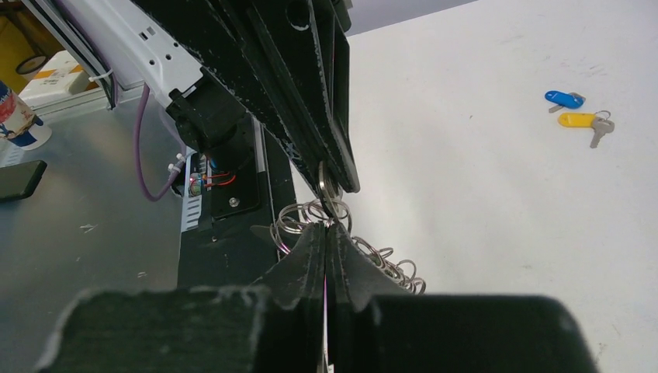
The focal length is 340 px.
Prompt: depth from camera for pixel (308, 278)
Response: Roughly 84 mm from the viewpoint.

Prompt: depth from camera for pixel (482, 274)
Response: Roughly 354 mm from the viewpoint.

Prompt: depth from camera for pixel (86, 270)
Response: Roughly 451 mm from the viewpoint.

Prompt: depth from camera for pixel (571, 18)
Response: Roughly 573 mm from the viewpoint.

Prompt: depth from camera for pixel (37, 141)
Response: Roughly 626 mm from the viewpoint.

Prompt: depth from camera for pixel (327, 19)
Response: Roughly 143 mm from the viewpoint.

